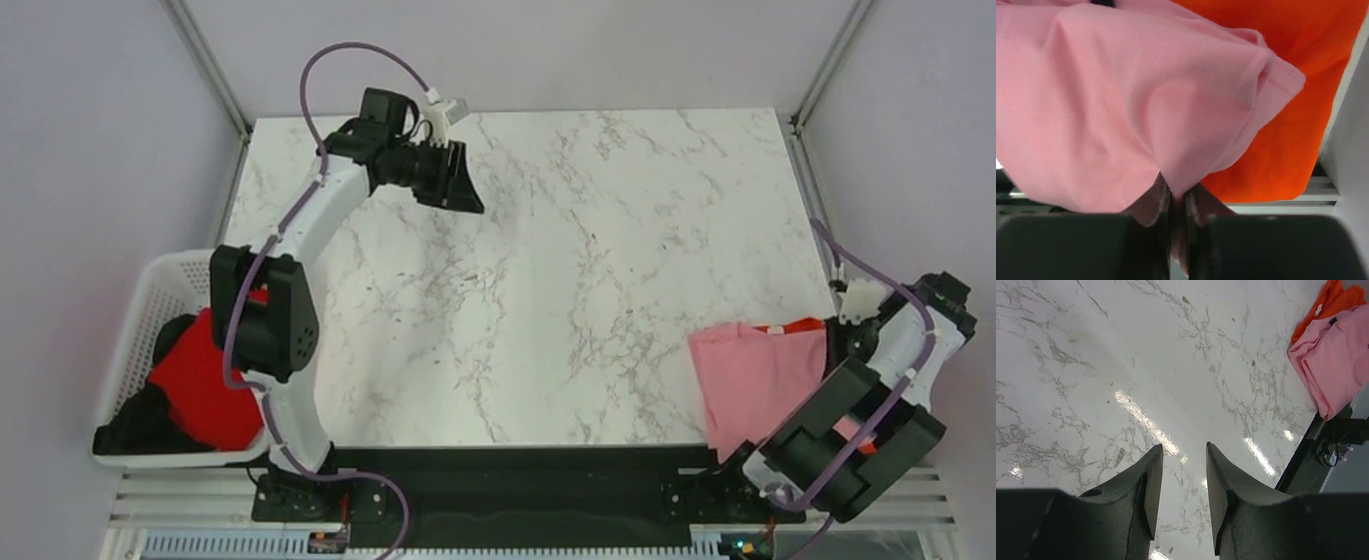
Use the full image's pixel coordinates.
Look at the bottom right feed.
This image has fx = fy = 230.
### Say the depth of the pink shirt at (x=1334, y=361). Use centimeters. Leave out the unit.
47.5

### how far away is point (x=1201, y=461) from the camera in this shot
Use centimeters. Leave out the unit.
36.2

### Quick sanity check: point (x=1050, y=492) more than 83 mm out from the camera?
no

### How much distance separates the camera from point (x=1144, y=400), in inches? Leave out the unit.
12.0

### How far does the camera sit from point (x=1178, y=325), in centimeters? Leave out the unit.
32.5

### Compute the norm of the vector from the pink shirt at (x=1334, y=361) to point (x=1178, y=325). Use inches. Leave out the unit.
14.0

